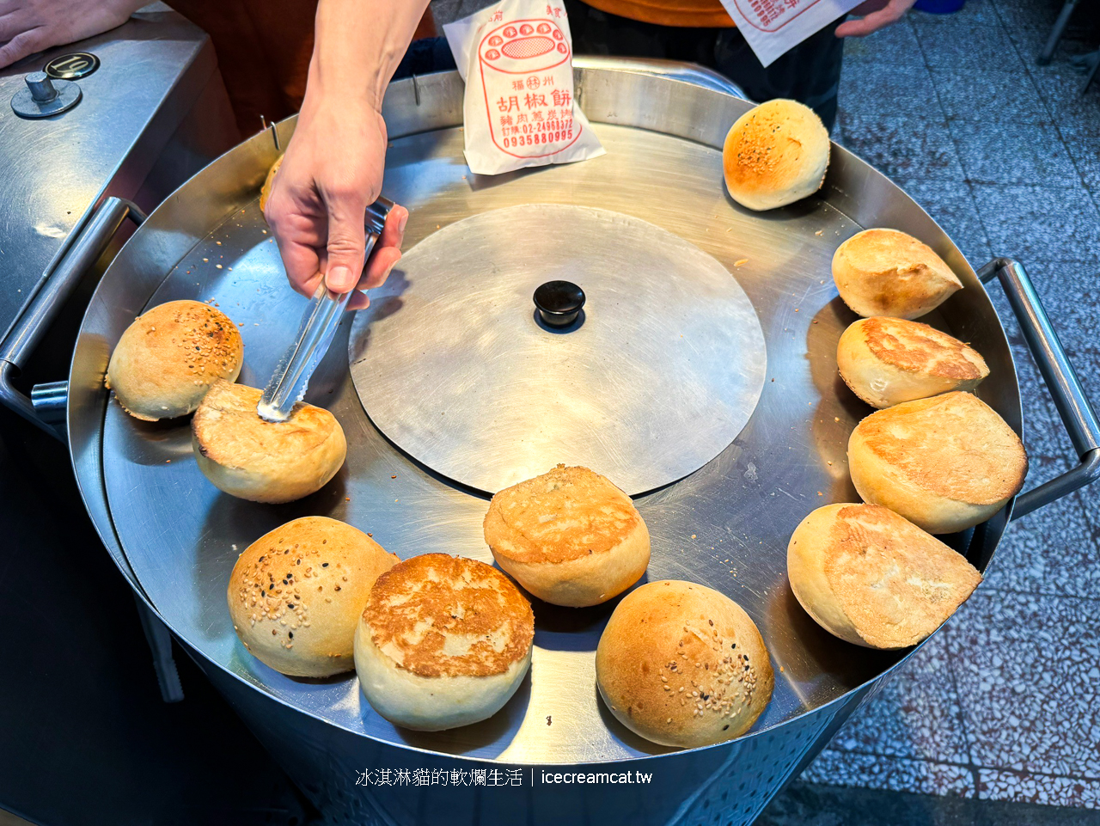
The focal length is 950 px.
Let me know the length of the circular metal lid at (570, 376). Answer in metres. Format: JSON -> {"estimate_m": 0.260}
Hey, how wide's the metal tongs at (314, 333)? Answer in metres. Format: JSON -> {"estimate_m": 0.022}
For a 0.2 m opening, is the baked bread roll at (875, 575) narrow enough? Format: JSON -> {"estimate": true}
